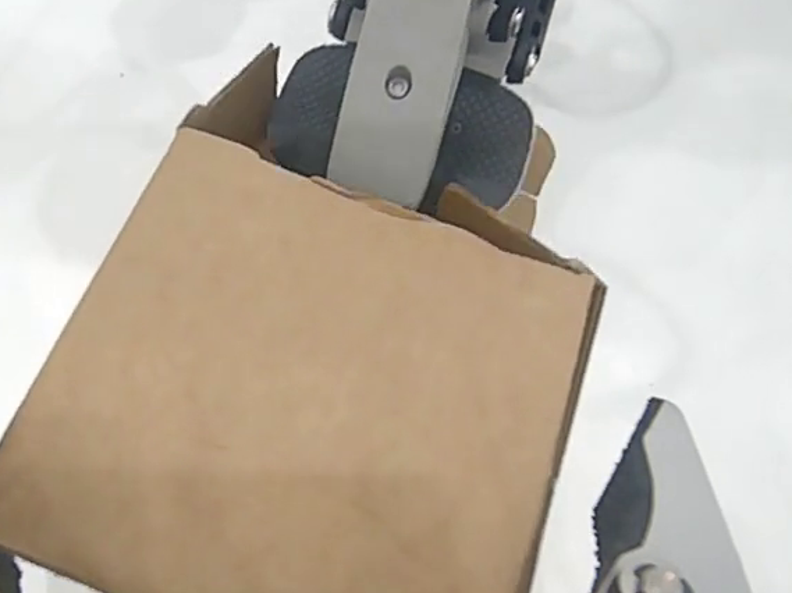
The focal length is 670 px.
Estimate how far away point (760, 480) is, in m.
0.191
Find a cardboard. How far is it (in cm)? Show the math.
Pixel: (295, 421)
Opposite edges: (94, 275), (558, 464)
Size in pixels = sqrt((558 - 94)**2 + (464 - 275)**2) = 501 px
True size ~ 8.2 cm
Distance = focal length * true size / size in pixels = 670 * 8.2 / 501 = 11.0 cm
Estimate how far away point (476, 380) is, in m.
0.109
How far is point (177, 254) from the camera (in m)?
0.114
